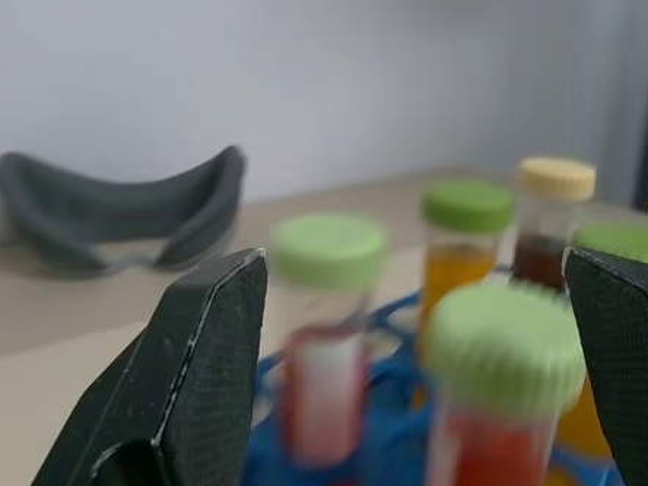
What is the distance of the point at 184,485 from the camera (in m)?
0.064

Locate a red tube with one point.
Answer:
(498, 442)

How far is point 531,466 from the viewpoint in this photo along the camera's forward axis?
0.427 ft

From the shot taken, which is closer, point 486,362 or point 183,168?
point 486,362

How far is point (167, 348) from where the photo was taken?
0.068 m

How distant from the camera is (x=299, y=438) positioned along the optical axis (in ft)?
0.646

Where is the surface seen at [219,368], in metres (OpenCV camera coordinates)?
(-0.013, 0.016, 0.076)

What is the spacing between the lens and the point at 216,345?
75 millimetres

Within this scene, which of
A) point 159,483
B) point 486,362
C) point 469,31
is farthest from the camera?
point 469,31

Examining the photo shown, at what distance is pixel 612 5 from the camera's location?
2.790 ft

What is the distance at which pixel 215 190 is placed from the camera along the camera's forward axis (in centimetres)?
46.7

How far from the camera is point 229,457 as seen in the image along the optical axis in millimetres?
80

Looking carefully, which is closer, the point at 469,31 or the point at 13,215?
the point at 13,215

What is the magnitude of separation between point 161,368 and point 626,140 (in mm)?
1093

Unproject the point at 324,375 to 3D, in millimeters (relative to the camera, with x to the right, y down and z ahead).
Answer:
(0, 43, 190)

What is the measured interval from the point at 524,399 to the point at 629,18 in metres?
0.974

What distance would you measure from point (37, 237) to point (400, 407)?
31.1 cm

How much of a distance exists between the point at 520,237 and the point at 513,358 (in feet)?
0.535
